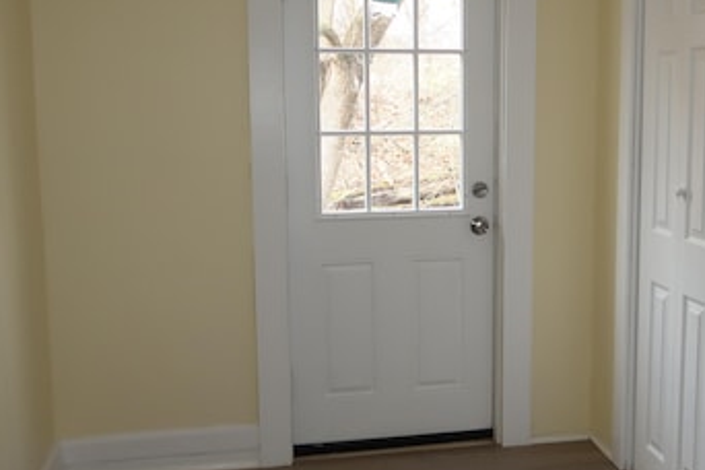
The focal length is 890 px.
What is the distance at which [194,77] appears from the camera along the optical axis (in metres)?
3.29

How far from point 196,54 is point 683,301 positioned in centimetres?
192

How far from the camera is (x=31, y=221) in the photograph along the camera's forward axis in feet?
10.3

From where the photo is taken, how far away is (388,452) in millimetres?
3613

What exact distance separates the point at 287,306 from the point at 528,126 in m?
1.17

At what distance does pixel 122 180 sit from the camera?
3314 mm

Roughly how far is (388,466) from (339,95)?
4.74ft

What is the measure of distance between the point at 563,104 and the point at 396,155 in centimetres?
70

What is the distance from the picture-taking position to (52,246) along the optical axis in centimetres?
332

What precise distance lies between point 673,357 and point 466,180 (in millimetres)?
1063

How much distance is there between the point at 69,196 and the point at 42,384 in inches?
26.2

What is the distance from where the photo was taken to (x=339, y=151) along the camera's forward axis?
11.3 feet

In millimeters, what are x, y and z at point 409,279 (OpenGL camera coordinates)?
(230, -177, -3561)

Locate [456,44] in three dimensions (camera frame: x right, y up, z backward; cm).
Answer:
(41, 75, -345)

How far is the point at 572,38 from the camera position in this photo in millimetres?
3447

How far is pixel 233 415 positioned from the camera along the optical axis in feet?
11.5

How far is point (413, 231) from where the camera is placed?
354cm

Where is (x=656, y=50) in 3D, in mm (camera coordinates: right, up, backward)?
(1056, 642, -3006)
